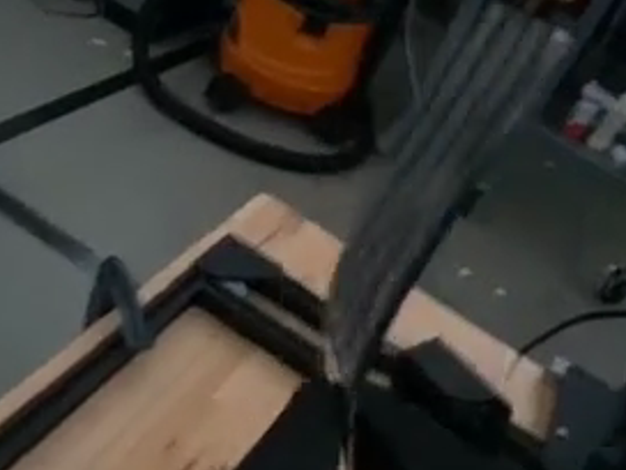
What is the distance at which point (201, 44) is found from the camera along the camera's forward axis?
2.900 metres

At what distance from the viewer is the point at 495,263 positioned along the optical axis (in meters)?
2.362

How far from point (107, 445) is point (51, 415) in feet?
0.132

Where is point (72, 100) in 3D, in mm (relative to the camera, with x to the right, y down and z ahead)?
(-749, -415, 2330)

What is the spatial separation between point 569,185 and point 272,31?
1338 millimetres

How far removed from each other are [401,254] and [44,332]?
1600 millimetres

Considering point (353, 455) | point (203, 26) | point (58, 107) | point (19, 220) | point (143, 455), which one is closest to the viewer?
point (353, 455)

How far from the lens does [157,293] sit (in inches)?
22.60

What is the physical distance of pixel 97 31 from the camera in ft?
8.916

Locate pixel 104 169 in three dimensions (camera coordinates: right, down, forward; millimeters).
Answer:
(-591, -182, 2111)

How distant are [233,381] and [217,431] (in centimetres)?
5.0

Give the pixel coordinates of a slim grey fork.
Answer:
[410, 176]

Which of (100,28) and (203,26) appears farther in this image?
(203,26)

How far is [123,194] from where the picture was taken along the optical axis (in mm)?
2047

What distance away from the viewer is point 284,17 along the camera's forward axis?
2455 millimetres

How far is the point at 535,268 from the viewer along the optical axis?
243.5cm

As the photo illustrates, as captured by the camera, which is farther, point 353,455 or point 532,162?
point 532,162

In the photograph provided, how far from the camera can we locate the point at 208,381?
1.785ft
